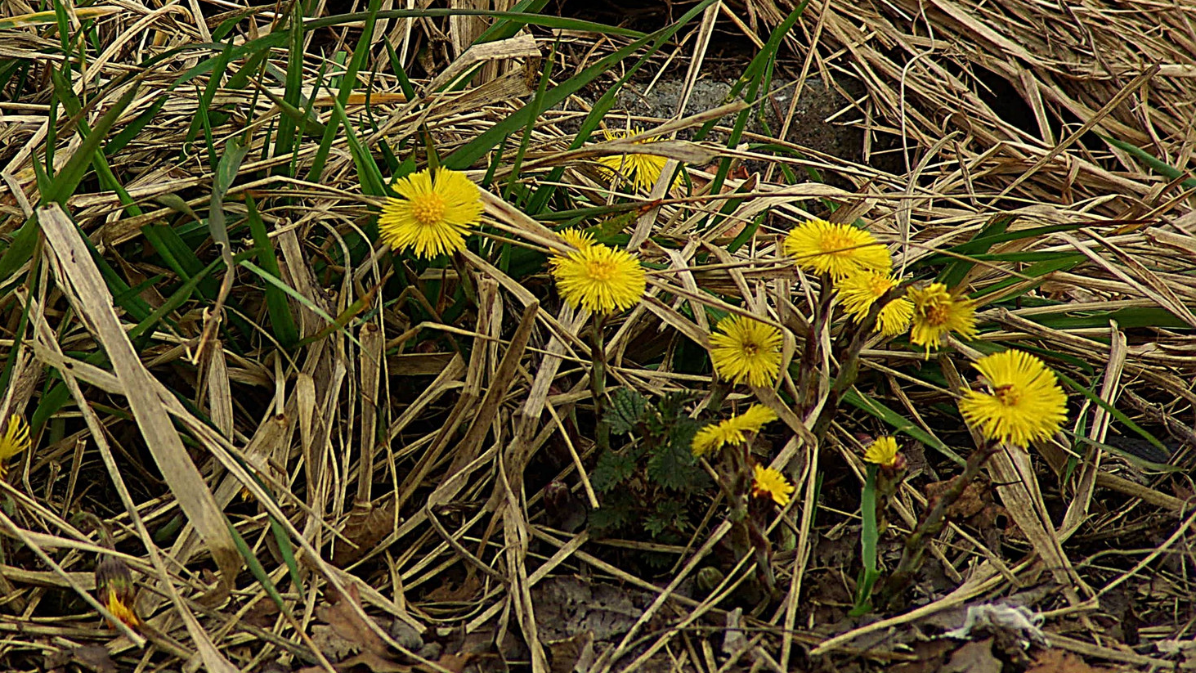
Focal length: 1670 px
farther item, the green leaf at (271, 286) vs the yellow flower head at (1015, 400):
green leaf
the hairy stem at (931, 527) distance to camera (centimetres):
48.5
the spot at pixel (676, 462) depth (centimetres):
49.9
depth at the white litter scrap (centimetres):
47.5
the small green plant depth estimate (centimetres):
50.2
